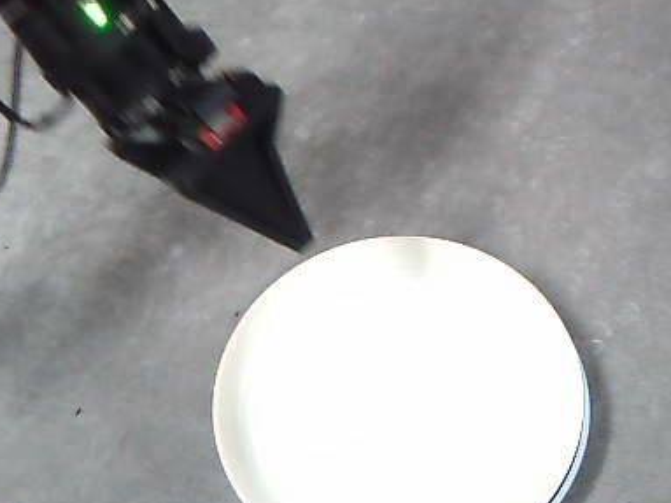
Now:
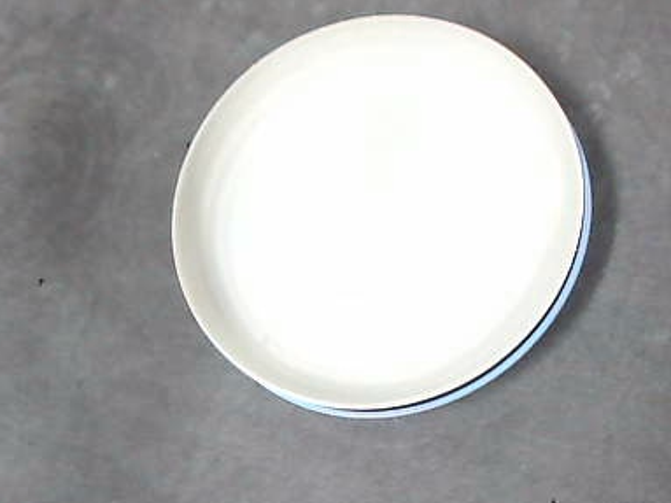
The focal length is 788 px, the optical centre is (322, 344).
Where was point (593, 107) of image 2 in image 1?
[594, 341]
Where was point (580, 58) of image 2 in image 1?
[587, 299]
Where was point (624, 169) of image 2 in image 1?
[619, 396]
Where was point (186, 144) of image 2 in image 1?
[236, 313]
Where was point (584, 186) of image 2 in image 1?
[583, 405]
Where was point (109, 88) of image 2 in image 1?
[175, 256]
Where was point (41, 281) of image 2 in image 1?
[78, 411]
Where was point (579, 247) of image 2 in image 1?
[575, 457]
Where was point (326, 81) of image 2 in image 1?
[368, 281]
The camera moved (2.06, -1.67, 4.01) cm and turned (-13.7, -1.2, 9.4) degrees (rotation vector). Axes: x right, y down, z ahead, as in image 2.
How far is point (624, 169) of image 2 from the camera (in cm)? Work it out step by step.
In image 1: (619, 396)
Lens distortion: small
Without the rotation = (619, 396) rotated by (13.7, 1.2, -9.4) degrees = (633, 154)
Parallax in y = 154 - 169 = -15 px
Pixels from centre = 154 - 344 = -190 px
Depth = (focal length · move down - pixels from centre · move ahead) / parallax = (788 · (-1.67) - (-190) · 4.01) / (-15) = (-1315.96 - (-761.9)) / (-15) = -554.06 / (-15) = 36.9 cm
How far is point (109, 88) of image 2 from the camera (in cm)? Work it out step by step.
In image 1: (175, 256)
Lens distortion: small
Without the rotation = (175, 256) rotated by (13.7, 1.2, -9.4) degrees = (156, 84)
Parallax in x = 156 - 109 = 47 px
Pixels from centre = 156 - 322 = -166 px
Depth = (focal length · move right - pixels from centre · move ahead) / parallax = (788 · 2.06 - (-166) · 4.01) / 47 = (1623.28 - (-665.66)) / 47 = 2288.94 / 47 = 48.7 cm
